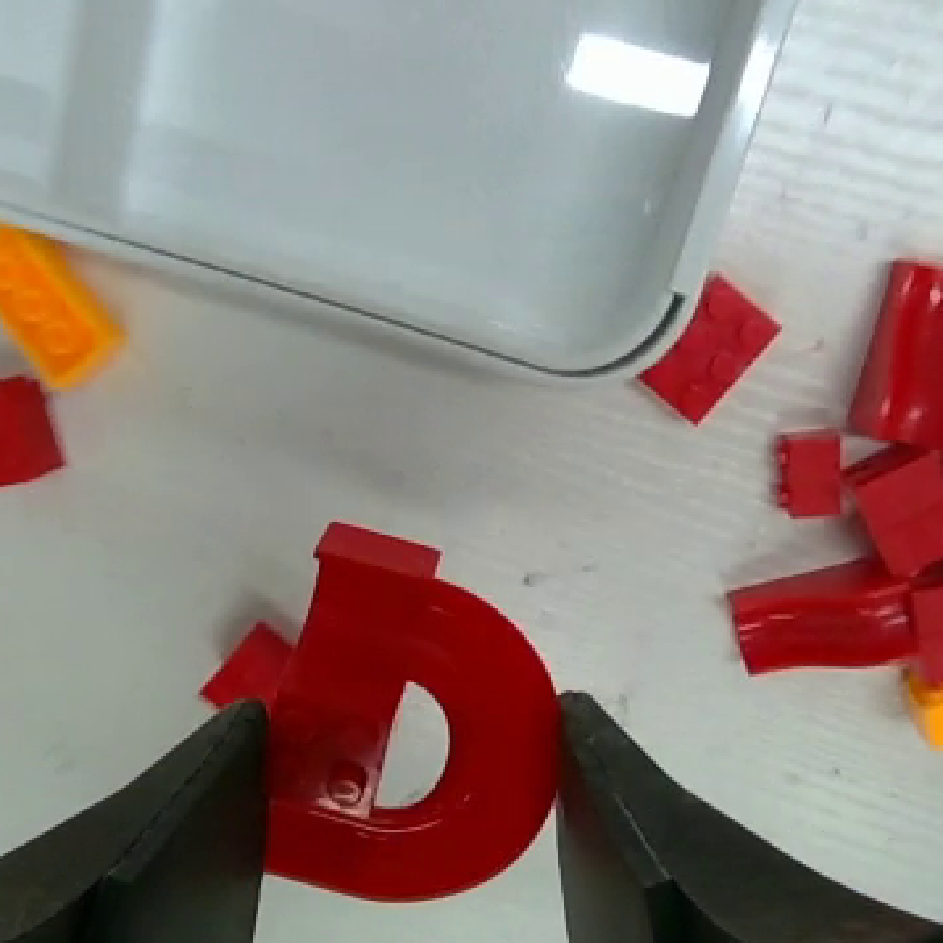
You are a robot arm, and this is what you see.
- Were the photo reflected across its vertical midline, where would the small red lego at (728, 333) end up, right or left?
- left
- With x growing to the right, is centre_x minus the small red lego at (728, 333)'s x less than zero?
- yes
